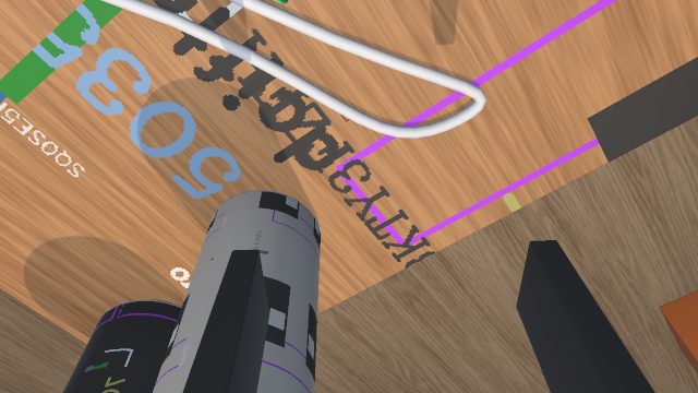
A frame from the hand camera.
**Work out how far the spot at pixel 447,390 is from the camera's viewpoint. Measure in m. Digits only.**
1.770

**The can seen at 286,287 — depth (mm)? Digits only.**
183

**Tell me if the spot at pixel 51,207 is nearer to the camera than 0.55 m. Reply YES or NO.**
YES

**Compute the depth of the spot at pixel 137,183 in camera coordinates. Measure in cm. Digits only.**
22.9

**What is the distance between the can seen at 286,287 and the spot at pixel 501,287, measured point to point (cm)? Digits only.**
141.2

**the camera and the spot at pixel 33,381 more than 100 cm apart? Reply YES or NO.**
YES

